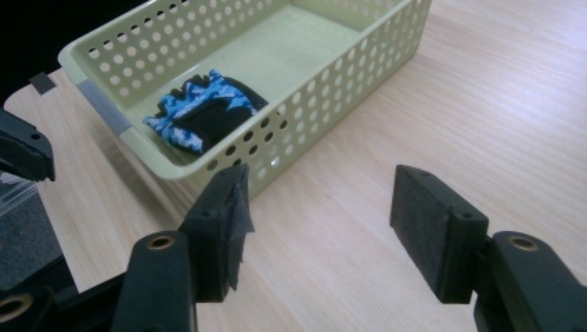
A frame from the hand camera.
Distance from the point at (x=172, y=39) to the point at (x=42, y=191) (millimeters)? 202 mm
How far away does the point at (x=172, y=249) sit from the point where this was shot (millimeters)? 62 mm
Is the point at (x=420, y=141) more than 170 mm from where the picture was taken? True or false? true
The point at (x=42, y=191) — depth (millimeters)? 290 mm
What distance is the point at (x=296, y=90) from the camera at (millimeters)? 204 mm
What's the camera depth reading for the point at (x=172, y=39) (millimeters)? 330 mm
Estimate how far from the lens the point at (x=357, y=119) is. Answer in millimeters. 278 mm
